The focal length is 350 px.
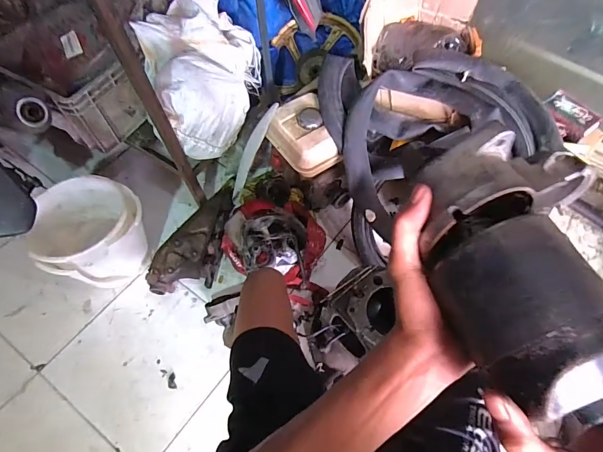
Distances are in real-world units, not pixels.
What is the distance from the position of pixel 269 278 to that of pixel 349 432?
0.494 meters

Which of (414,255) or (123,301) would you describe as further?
(123,301)

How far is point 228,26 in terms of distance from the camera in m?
0.978

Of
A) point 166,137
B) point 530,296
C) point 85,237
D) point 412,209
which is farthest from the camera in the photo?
point 85,237

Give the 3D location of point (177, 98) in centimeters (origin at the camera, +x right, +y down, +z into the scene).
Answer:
(-28.4, -29.3, 85.7)

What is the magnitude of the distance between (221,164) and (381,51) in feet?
2.028

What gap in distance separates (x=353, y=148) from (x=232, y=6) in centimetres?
58.3

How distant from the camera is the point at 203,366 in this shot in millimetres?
947

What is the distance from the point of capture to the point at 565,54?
3.392ft

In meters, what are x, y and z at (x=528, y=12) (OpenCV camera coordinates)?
(0.650, -0.605, 1.011)

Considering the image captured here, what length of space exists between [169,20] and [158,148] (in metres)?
0.338

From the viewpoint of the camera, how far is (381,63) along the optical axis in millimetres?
1053

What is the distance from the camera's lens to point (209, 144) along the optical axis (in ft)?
3.191

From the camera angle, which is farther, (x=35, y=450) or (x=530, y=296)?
(x=35, y=450)

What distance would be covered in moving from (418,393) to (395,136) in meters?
0.797

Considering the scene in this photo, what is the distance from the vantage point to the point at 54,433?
0.869 metres

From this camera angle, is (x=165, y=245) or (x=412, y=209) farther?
(x=165, y=245)

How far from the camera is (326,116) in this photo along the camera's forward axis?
95.4 cm

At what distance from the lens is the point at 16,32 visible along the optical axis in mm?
1015

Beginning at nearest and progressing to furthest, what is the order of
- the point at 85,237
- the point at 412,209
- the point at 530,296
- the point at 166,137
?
the point at 530,296 → the point at 412,209 → the point at 166,137 → the point at 85,237

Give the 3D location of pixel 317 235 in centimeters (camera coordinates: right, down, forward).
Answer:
(4.9, 3.0, 102.9)

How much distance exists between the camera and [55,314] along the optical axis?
1.012 m

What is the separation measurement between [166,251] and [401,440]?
2.634 feet
